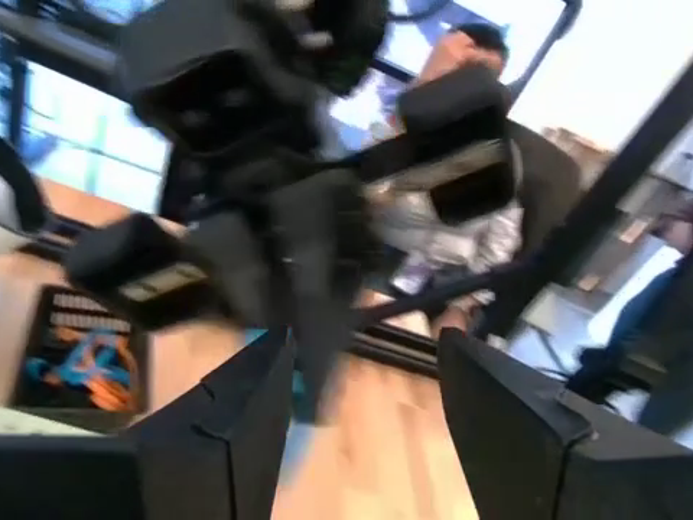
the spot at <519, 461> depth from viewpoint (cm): 7
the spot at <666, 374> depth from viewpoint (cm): 73
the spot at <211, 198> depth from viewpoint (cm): 18
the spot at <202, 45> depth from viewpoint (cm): 14
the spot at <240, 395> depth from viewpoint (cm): 7
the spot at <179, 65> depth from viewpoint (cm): 14
